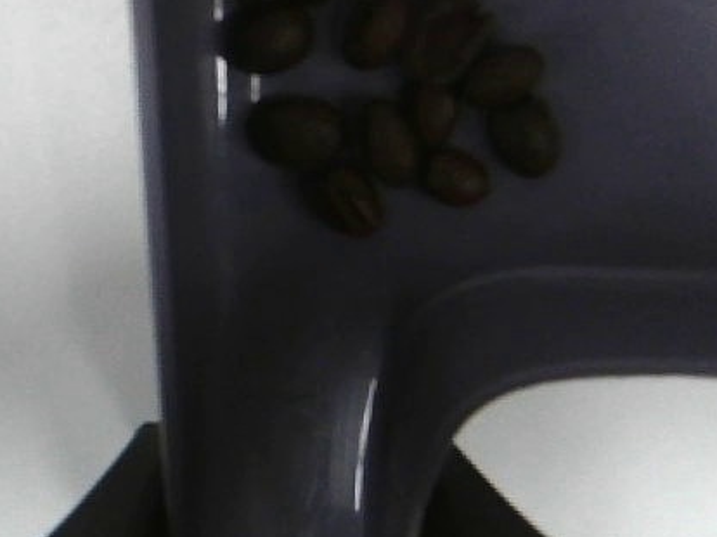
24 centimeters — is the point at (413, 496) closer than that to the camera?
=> yes
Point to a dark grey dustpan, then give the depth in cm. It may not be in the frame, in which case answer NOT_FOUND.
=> (290, 317), 11 centimeters
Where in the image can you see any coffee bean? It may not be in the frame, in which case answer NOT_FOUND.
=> (376, 28)
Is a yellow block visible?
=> no
